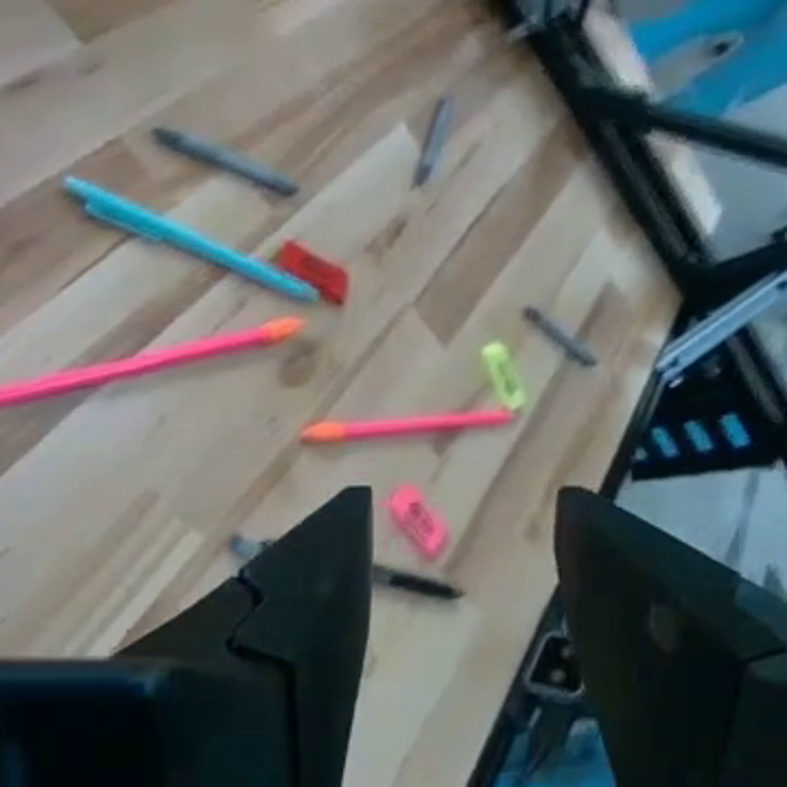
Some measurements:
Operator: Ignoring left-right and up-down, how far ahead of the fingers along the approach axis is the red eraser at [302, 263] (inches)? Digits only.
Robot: 12.9
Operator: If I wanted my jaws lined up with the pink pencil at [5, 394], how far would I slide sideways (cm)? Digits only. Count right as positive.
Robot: -18.7
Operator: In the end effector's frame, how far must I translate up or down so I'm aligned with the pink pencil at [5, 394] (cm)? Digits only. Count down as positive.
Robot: 4.7
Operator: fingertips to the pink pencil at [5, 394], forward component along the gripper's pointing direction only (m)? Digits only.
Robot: 0.191
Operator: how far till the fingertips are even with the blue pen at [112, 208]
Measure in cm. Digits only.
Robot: 26.3
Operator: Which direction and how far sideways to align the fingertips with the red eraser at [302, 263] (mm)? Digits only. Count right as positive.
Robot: -76
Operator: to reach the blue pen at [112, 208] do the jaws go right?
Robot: No
